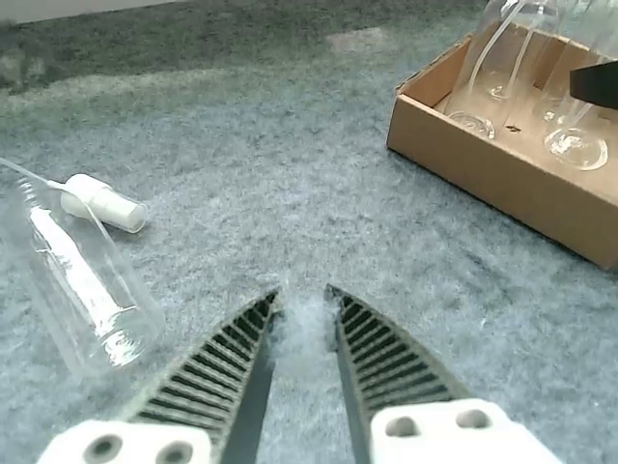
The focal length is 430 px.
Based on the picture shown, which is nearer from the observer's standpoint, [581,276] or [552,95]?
[581,276]

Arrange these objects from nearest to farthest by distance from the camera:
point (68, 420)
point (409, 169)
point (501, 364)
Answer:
point (68, 420)
point (501, 364)
point (409, 169)

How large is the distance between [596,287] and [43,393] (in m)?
0.28

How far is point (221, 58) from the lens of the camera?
0.35 m

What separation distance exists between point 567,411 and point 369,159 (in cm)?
17.7

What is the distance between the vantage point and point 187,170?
10.85 inches

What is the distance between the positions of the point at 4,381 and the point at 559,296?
0.895 feet

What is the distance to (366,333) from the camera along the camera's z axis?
11.4cm

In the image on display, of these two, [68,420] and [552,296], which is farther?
[552,296]

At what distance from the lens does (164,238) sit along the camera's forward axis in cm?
24.2

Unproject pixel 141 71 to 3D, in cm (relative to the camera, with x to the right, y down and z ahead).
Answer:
(-12.9, -12.4, 33.8)

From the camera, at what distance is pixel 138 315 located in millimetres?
213

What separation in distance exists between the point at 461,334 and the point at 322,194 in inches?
4.45

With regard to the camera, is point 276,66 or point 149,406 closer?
point 149,406

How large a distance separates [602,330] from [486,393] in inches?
3.00

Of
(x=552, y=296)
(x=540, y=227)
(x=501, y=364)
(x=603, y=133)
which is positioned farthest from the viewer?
(x=603, y=133)

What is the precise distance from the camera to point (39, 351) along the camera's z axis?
0.20m

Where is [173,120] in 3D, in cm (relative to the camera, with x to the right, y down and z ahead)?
(-9.4, -7.7, 30.4)

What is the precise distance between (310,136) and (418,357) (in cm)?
22.5

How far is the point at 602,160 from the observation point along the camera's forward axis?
302 millimetres

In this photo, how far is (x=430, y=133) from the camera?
10.46 inches

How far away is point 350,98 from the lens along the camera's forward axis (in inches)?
13.05

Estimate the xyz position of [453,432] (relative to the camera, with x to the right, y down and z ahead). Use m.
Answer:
(0.025, 0.034, 0.075)
